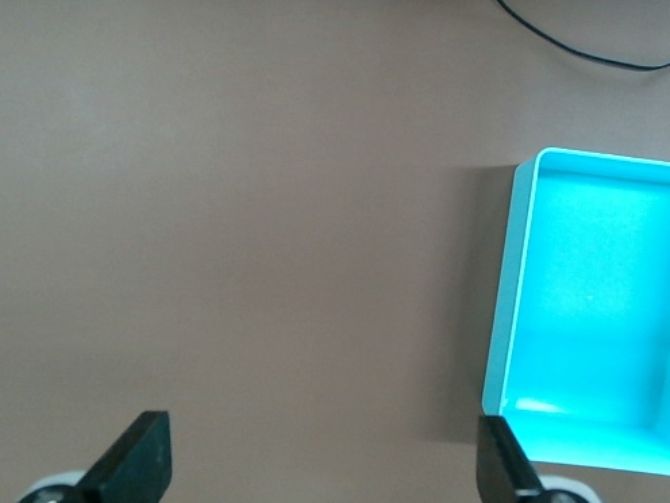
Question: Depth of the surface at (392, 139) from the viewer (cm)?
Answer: 60.4

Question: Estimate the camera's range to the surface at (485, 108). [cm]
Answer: 59.6

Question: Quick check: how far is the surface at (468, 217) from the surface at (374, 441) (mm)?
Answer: 296

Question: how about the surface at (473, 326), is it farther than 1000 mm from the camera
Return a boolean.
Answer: false

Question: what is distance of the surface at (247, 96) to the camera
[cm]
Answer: 60.7

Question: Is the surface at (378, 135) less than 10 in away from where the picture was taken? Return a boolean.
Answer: false

